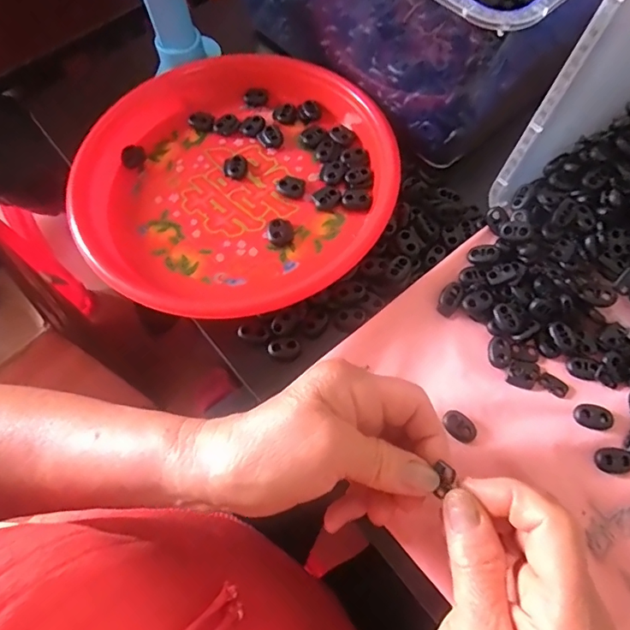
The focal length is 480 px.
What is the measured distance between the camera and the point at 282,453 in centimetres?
22.2

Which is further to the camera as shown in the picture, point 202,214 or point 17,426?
point 202,214

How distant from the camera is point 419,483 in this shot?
235 mm

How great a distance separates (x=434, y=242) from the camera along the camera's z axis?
346 mm

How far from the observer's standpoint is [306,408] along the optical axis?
0.745 ft

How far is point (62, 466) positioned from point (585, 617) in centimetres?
25.3

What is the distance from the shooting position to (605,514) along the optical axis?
10.98 inches

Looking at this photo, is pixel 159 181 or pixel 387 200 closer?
pixel 387 200

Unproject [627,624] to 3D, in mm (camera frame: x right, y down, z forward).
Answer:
(167, 165, 255)

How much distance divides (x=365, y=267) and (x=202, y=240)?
12.2 centimetres

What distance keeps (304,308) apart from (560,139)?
207 millimetres

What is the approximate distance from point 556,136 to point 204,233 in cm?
25.3

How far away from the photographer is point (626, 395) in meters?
0.300

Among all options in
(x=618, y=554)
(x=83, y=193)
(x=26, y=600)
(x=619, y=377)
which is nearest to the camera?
(x=26, y=600)

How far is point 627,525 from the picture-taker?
276 millimetres

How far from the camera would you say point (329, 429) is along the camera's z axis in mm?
222

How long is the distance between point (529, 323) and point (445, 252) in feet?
0.246

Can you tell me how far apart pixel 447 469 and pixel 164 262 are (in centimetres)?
23.7

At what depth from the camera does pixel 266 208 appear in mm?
362

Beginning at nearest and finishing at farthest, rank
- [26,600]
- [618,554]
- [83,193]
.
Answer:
[26,600] → [618,554] → [83,193]

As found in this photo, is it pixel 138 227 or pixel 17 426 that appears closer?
pixel 17 426

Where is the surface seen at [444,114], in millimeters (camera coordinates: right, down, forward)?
(91, -141, 337)

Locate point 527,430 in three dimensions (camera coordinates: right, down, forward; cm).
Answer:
(13.2, 7.1, 29.7)
